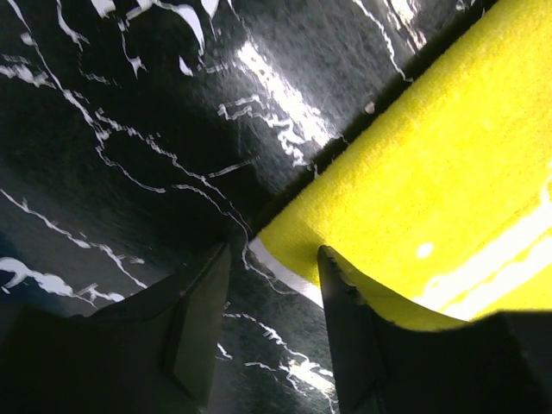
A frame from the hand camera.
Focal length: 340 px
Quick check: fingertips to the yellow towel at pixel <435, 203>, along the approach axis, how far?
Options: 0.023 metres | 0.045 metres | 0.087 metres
0.023 metres
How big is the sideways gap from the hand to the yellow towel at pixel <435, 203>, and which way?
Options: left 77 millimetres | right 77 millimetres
right 77 millimetres
